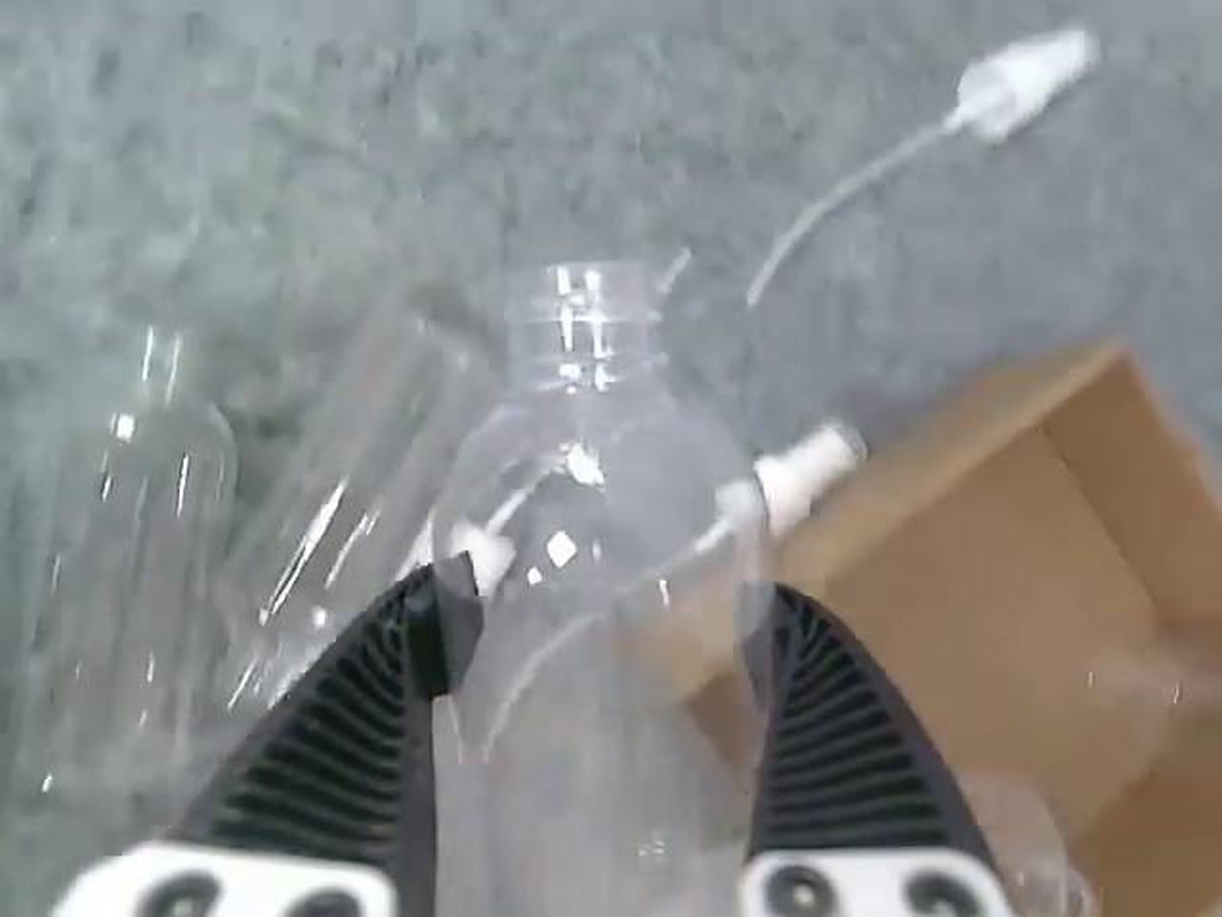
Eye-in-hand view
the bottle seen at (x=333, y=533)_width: 0.040m
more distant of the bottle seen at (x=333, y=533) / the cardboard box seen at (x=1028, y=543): The cardboard box
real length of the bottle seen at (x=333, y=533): 0.130m
